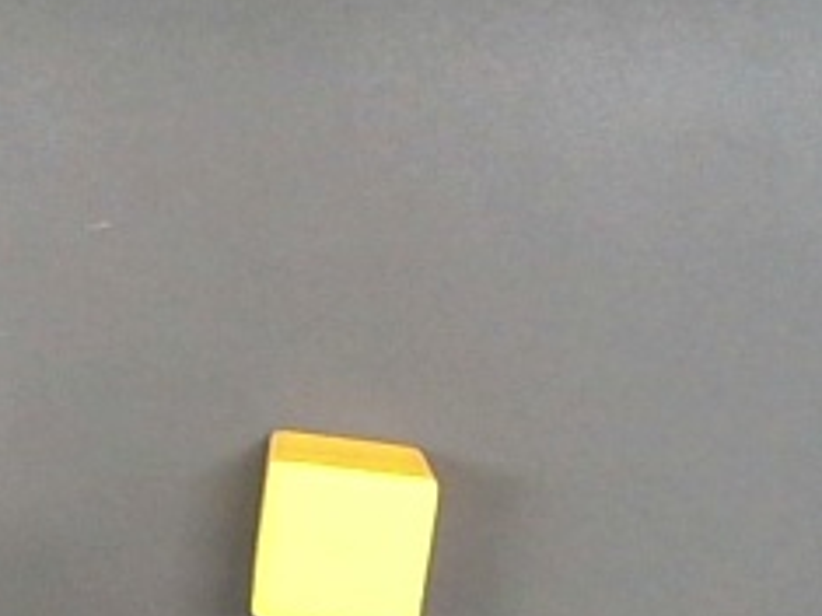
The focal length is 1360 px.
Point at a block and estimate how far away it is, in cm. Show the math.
Pixel: (348, 505)
Edges: (259, 524), (429, 545)
Size in the image = √((429 − 259)² + (545 − 524)²) = 171 px
Real size ≈ 5.1 cm
Distance from the camera = focal length × real size ÷ size in the image = 1360 × 5.1 ÷ 171 = 40.6 cm
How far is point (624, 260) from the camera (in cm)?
43.5
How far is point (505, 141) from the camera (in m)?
0.429
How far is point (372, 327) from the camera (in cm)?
44.1
